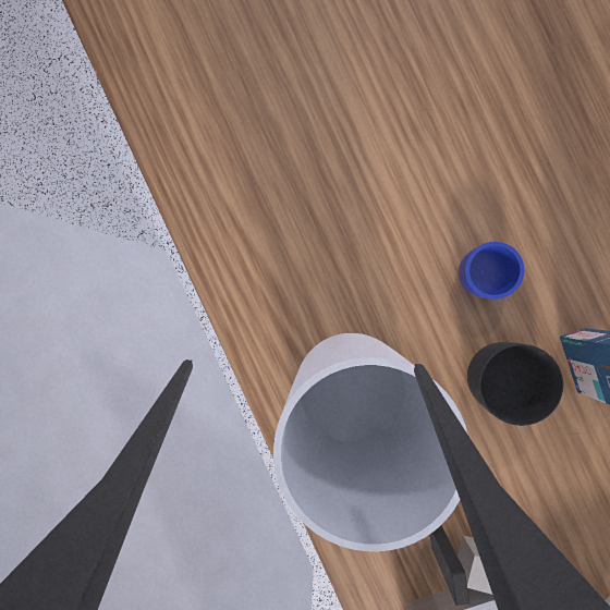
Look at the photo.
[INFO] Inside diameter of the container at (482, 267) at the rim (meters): 0.038 metres
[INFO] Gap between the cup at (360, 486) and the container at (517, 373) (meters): 0.047 metres
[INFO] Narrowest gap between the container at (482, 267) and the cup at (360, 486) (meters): 0.077 metres
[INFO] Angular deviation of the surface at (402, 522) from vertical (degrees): 0 deg
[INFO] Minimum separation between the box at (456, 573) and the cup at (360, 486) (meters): 0.082 metres
